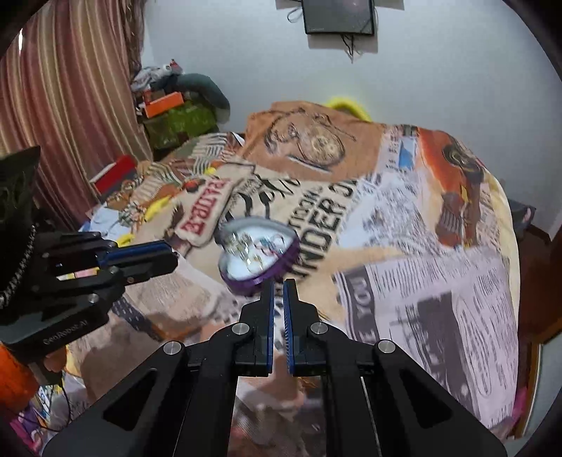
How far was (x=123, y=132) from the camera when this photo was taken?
1.296 metres

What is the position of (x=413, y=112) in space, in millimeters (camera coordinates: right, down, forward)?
(824, -708, 941)

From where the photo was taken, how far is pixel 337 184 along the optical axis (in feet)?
1.141

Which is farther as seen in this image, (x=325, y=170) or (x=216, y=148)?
(x=216, y=148)

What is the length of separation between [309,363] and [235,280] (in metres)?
0.168

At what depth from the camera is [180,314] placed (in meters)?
0.227

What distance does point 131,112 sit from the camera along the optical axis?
49.79 inches

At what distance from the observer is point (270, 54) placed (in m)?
1.066

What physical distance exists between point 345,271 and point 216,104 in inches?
66.57

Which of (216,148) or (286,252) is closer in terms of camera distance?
(286,252)

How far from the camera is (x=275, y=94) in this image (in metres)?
1.277

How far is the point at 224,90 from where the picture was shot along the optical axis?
1393 mm

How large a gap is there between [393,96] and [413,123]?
20.8 cm

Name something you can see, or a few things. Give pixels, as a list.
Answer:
- striped curtain (70, 105)

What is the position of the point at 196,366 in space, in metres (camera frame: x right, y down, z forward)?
(-0.027, 0.047, 0.063)

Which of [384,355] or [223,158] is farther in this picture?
[223,158]

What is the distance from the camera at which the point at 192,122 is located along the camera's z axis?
4.550ft

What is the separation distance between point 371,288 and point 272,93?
1494 mm
